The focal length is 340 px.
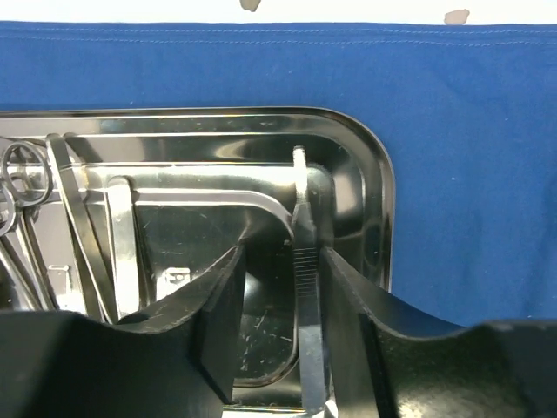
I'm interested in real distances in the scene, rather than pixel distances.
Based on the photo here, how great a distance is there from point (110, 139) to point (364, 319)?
0.133 meters

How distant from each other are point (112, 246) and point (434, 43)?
0.164 meters

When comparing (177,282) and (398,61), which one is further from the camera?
(177,282)

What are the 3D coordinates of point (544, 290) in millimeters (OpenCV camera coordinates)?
(112, 33, 146)

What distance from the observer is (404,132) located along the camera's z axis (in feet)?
0.465

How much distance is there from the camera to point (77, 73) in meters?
0.149

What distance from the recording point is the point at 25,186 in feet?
0.509

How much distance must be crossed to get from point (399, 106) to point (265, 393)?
14.5 centimetres

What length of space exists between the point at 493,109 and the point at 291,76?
0.084m

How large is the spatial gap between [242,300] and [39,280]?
107 mm

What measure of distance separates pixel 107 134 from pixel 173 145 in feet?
0.099

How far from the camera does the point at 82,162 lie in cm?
15.3

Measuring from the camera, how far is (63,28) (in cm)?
14.8

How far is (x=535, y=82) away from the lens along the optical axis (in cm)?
13.5

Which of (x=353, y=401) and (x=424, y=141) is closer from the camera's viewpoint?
(x=353, y=401)

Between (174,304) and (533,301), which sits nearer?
(174,304)

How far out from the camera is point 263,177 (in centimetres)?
14.8

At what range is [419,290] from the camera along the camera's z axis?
15.1 centimetres

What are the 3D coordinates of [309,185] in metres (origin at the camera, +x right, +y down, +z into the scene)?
(0.010, -0.012, 0.147)

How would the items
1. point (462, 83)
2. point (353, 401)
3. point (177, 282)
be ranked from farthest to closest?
point (177, 282), point (462, 83), point (353, 401)

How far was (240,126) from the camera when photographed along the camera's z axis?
14.5cm

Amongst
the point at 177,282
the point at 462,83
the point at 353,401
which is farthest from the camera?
the point at 177,282

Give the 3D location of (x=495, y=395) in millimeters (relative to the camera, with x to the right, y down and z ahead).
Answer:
(20, 17, 32)
